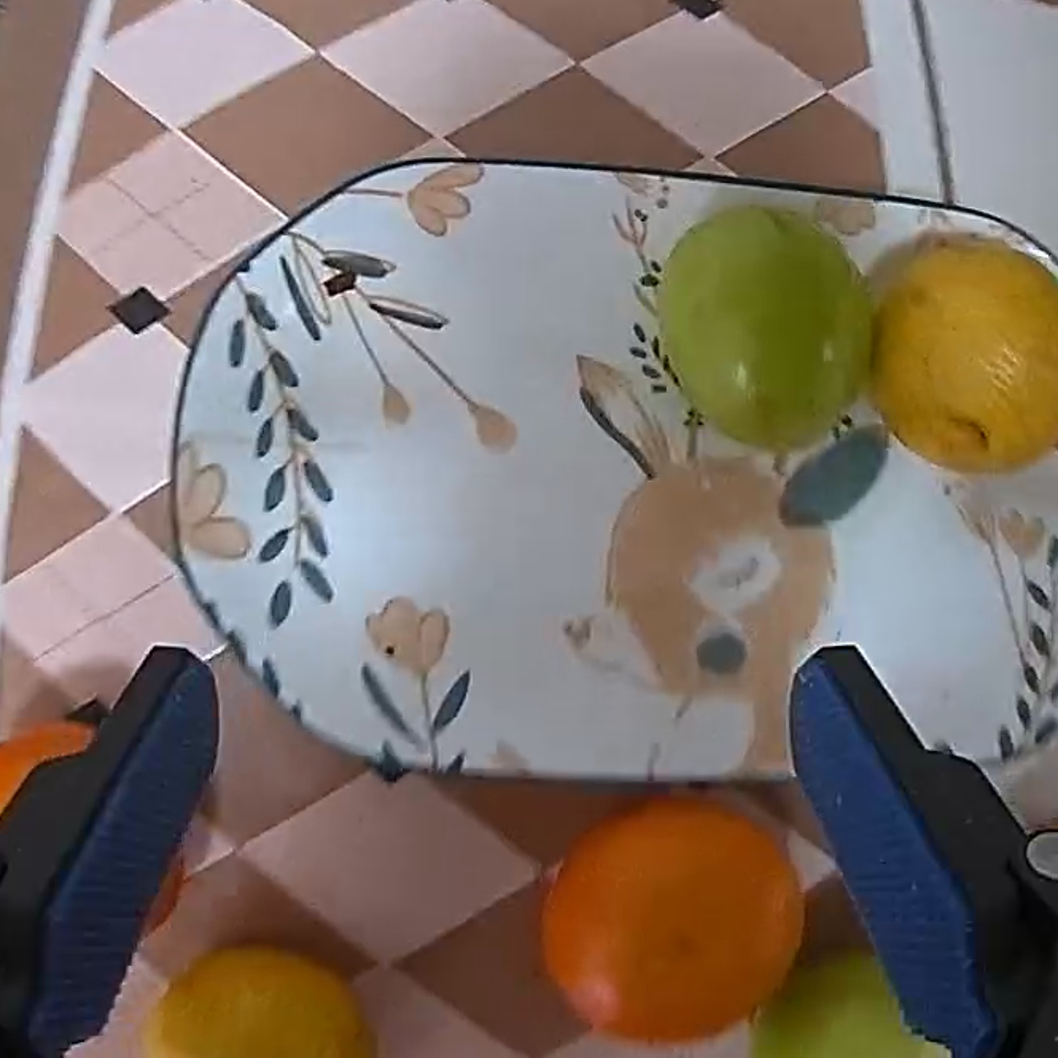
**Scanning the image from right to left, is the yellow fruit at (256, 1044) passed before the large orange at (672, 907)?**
no

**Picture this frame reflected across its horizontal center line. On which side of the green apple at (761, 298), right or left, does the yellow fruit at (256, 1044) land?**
left

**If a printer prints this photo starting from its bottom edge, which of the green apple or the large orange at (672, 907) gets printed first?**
the large orange

